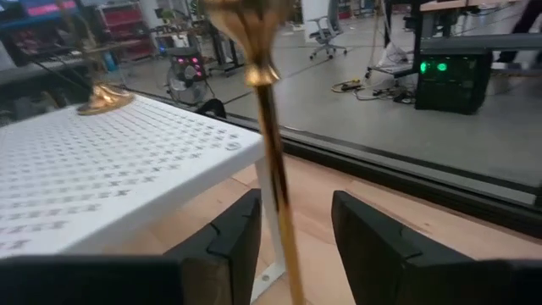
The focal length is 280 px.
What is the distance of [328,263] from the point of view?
25.4 centimetres

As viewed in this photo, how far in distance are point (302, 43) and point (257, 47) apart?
21.492ft

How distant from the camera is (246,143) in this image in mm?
185

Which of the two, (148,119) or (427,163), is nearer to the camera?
(148,119)

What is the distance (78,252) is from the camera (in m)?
0.127

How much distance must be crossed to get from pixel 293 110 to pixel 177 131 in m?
3.003

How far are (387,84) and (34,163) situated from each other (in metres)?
3.644

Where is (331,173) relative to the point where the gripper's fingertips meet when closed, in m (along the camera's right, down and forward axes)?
(0.074, 0.007, 0.273)

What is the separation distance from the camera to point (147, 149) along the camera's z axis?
20.2cm

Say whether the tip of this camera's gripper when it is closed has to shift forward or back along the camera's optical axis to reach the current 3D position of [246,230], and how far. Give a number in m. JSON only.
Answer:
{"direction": "back", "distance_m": 0.036}

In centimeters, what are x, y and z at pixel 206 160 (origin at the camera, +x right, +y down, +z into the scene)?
(-4.1, 0.3, 17.3)

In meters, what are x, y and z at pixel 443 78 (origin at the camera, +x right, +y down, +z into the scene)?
(1.586, -0.705, 2.511)

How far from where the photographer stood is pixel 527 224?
24.6 centimetres

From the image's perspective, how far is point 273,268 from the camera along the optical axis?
0.255 metres

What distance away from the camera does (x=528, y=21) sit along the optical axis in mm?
2425

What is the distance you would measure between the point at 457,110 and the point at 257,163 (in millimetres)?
2960

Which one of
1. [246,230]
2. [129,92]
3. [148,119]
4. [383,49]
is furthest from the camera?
[383,49]

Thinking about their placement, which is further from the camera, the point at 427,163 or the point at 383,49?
the point at 383,49

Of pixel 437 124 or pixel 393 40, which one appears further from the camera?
pixel 393 40

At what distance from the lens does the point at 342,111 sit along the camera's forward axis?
9.580 ft

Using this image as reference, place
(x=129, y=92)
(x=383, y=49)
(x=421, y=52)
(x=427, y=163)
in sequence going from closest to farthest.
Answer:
(x=129, y=92) < (x=427, y=163) < (x=421, y=52) < (x=383, y=49)

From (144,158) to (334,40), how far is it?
20.241 feet

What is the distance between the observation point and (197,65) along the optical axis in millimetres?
4038

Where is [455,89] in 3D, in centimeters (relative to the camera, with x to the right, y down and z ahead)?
(168.2, -59.9, 249.0)

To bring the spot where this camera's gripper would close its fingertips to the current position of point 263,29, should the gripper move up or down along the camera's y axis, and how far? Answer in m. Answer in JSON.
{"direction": "up", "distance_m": 0.050}

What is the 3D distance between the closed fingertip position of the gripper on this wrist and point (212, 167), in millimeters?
74

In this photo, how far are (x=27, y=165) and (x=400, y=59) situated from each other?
13.319 ft
